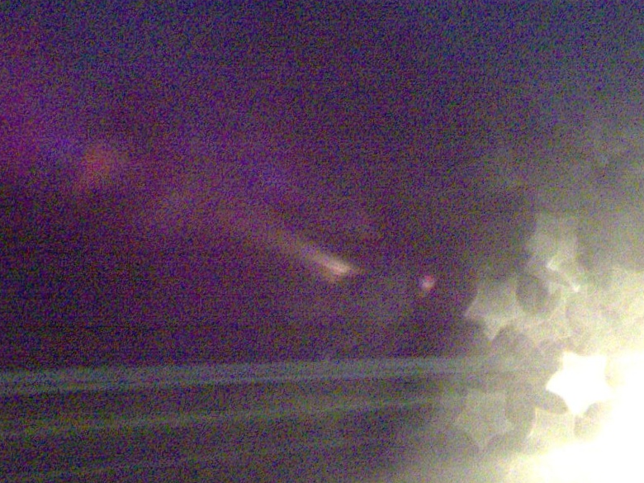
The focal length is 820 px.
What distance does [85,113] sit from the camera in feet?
62.2

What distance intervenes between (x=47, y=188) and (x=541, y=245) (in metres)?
13.1

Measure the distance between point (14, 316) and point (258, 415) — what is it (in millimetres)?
7823

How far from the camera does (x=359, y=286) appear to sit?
20.6 metres

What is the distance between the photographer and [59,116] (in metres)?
19.2

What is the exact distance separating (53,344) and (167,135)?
506 cm

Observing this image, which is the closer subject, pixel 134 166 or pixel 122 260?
pixel 122 260

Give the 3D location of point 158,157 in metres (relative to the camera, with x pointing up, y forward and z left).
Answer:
(1.78, 19.70, 3.53)

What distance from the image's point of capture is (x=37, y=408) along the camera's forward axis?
12.6 meters

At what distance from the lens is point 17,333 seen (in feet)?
53.0

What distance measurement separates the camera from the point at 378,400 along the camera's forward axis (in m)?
13.6

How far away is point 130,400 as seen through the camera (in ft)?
41.8

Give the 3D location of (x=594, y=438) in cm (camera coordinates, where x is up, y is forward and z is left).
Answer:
(-227, 935, -325)

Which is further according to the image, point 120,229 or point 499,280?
point 499,280

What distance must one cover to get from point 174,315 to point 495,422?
11.7 m

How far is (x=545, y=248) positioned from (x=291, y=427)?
50.1 feet

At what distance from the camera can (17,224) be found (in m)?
16.5

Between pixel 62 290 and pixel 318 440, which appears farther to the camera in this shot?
pixel 62 290

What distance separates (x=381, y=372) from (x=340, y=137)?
8.32 meters

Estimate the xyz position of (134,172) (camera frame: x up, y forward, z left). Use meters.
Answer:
(1.47, 20.14, 4.15)

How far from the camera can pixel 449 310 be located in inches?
941

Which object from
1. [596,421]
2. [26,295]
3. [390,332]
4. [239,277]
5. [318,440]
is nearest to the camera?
[318,440]

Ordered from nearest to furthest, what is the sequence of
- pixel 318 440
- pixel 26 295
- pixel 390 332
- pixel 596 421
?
pixel 318 440
pixel 596 421
pixel 26 295
pixel 390 332
